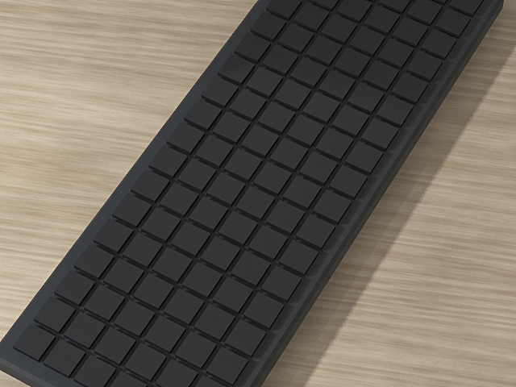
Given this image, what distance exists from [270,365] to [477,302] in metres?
0.121

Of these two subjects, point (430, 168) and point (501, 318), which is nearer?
point (501, 318)

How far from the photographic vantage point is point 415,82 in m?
0.907

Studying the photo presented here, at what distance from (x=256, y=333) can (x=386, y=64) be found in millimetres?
194

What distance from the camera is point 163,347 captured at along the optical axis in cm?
81.2

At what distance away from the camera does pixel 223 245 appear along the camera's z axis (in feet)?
2.777

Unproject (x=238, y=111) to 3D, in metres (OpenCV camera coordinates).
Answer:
(-0.011, -0.047, 0.897)

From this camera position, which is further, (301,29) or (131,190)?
(301,29)

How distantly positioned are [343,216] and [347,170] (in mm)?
30

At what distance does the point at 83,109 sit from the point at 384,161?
0.182 metres

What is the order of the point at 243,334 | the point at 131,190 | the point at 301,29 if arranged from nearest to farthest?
1. the point at 243,334
2. the point at 131,190
3. the point at 301,29

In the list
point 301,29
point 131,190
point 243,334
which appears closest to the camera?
point 243,334

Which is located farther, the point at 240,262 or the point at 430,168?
the point at 430,168

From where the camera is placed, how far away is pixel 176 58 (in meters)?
0.941

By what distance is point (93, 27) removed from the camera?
0.955 meters

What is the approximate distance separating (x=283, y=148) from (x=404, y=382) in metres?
0.154

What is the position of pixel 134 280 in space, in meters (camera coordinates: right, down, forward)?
(-0.066, 0.047, 0.835)

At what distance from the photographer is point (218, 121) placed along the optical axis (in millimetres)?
897

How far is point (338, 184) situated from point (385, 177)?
0.092 ft

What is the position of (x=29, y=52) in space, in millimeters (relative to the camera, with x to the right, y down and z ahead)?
(-139, -85, 944)

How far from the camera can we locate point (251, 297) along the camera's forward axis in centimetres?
83.2

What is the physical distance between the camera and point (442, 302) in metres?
0.845

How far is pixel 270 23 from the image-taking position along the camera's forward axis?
93.3cm
